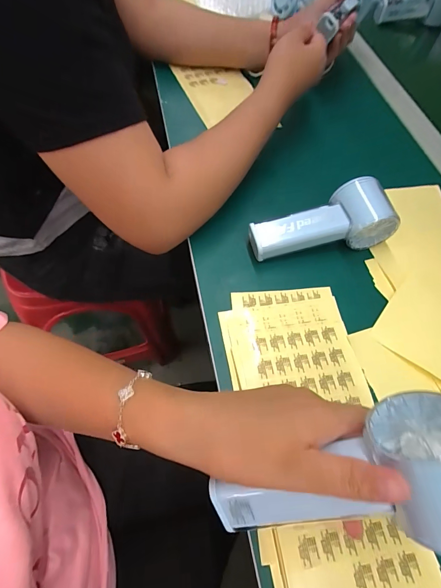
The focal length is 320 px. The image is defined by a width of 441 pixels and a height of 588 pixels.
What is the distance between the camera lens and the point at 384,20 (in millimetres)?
616

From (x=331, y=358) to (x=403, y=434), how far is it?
0.13 metres

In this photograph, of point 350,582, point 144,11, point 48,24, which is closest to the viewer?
point 350,582

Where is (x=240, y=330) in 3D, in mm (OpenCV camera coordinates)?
(19, 35, 311)

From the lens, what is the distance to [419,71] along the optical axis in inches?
29.15

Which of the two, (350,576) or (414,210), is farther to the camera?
(414,210)

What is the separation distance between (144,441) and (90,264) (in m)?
0.40

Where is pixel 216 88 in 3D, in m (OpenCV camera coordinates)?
(-0.006, -0.332, 0.518)

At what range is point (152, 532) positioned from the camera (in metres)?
0.39

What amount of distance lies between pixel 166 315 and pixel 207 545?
0.71 metres

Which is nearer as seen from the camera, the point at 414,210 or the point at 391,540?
the point at 391,540

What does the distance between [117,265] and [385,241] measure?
0.40 meters

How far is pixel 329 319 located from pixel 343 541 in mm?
174

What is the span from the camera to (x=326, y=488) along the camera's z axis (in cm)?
16.2

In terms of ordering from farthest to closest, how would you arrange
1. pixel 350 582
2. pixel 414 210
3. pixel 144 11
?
pixel 144 11, pixel 414 210, pixel 350 582

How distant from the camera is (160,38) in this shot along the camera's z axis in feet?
2.06

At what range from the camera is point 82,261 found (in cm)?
52.5

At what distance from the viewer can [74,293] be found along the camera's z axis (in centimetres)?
58.0

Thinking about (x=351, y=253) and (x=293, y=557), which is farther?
(x=351, y=253)

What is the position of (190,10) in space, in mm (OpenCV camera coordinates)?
(-50, -469, 527)

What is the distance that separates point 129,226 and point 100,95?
0.14 metres

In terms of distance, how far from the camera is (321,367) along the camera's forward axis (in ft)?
0.95

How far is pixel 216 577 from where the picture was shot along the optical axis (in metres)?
0.39
